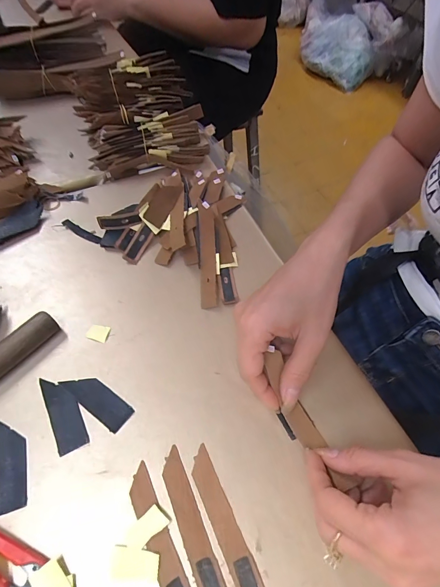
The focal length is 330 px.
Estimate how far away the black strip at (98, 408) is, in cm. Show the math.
Opposite edges: (60, 381), (117, 432)
True span ≈ 6.4 cm
Apparent span = √((117 − 60)² + (432 − 381)²) = 76 px
Distance = focal length × true span ÷ apparent span = 330 × 6.4 ÷ 76 = 27.8 cm
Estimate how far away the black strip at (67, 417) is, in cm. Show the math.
Opposite edges: (42, 379), (63, 456)
True span ≈ 6.6 cm
Apparent span = √((63 − 42)² + (456 − 379)²) = 80 px
Distance = focal length × true span ÷ apparent span = 330 × 6.6 ÷ 80 = 27.2 cm
